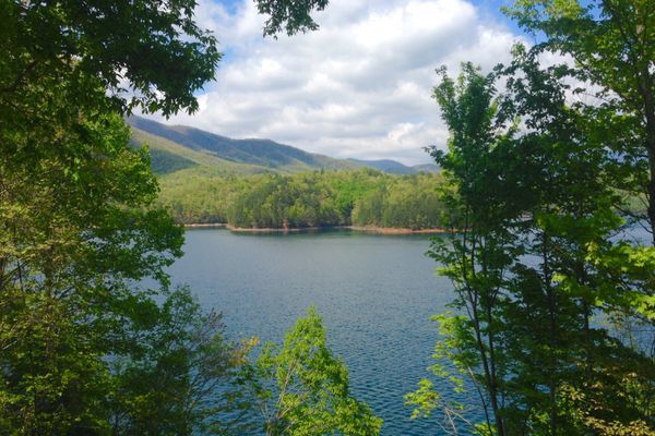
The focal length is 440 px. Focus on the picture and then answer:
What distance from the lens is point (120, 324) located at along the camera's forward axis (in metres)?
16.6

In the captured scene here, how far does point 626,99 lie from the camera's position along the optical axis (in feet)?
37.0

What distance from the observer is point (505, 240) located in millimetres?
16297

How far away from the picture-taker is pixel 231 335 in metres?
44.5

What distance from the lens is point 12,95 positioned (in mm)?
6016

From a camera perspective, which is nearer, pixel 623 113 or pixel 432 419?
pixel 623 113

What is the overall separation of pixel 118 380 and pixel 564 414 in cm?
1573

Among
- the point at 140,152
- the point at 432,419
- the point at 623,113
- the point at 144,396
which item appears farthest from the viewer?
the point at 432,419

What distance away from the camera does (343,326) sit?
4975cm

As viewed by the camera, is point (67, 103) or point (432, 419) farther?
point (432, 419)

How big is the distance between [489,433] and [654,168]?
13.7 meters

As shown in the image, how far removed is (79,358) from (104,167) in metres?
6.34

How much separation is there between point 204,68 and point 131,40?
5.57 feet

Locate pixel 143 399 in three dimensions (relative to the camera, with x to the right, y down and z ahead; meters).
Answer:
(-6.32, 6.24, 15.20)

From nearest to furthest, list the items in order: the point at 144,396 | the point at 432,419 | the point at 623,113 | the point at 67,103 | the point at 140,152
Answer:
the point at 67,103 < the point at 623,113 < the point at 144,396 < the point at 140,152 < the point at 432,419

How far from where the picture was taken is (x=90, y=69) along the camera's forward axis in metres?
6.05

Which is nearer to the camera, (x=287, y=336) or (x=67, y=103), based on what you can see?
(x=67, y=103)

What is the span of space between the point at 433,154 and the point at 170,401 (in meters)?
13.6

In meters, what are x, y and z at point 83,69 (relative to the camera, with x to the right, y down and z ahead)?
(-3.27, -1.99, 5.93)

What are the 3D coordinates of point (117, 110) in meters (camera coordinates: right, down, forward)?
(-3.61, -1.85, 7.60)

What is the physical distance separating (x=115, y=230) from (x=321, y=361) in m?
10.5

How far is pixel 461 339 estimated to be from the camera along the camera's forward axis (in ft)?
62.4

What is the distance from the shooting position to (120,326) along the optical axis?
16594 millimetres
